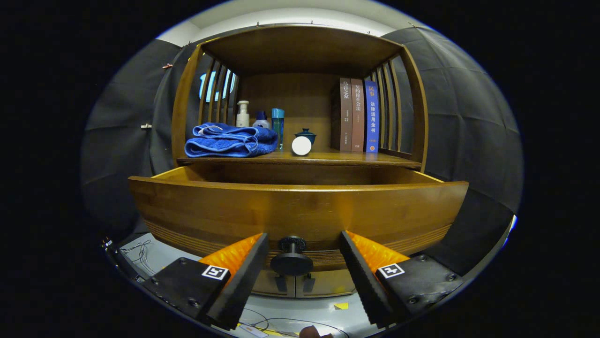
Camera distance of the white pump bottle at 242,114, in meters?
About 0.428 meters.
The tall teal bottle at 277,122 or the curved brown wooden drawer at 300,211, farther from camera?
The tall teal bottle.
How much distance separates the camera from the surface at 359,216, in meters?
About 0.140 meters.
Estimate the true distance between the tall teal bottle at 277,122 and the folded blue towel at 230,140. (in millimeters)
About 208 millimeters.
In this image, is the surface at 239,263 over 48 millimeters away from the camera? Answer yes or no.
Yes.
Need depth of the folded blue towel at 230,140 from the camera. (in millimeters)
About 263 millimeters.
